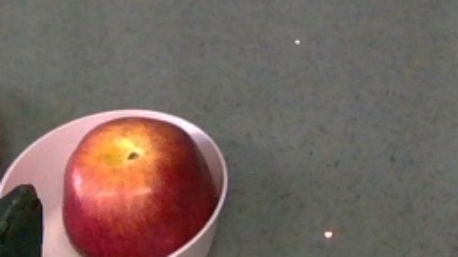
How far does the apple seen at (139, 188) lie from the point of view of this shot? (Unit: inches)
13.4 in
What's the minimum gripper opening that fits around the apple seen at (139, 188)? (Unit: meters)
0.076 m
